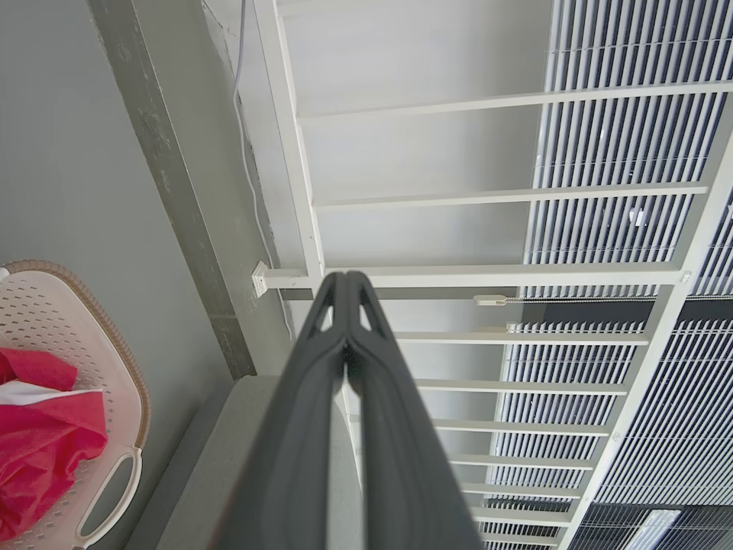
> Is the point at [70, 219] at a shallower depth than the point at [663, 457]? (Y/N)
Y
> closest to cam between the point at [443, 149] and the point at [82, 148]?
the point at [82, 148]
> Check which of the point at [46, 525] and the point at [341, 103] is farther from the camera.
the point at [341, 103]
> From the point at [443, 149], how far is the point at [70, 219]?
about 82.6 centimetres
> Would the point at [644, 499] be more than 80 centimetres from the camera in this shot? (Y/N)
Y
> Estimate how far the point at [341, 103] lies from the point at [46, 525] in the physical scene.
about 94.1 centimetres
